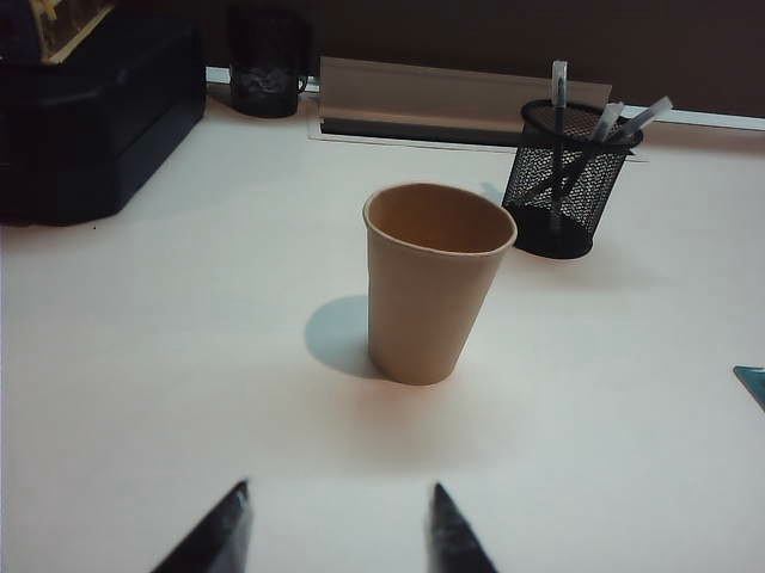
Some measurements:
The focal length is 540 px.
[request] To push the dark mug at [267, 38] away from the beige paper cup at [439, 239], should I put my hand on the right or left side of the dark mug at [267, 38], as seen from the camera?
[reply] right
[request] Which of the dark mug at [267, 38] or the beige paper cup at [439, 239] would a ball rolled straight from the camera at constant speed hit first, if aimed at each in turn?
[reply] the beige paper cup
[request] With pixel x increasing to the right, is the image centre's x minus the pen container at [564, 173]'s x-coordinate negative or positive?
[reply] negative
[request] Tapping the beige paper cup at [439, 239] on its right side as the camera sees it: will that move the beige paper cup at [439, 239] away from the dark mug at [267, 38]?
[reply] no
